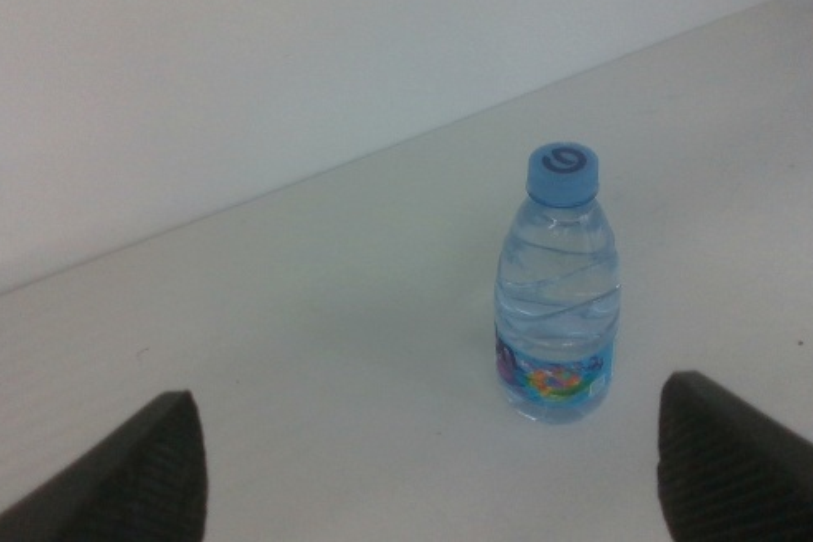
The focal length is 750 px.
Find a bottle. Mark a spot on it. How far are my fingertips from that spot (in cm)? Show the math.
Where the fingertips would meet: pixel (439, 438), depth: about 11.9 cm
Bottle: pixel (556, 286), depth: about 34.2 cm
Forward = object depth - fingertip depth = 34.2 - 11.9 = 22.3 cm
Right of the fingertips: about 6.1 cm
Down from the fingertips: about -1.2 cm
Total distance = sqrt(forward^2 + right^2 + down^2) = sqrt(22.3^2 + 6.1^2 + (-1.2)^2) = 23.2 cm
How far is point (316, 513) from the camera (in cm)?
38.9
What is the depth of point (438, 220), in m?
0.570
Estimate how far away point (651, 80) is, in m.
0.695
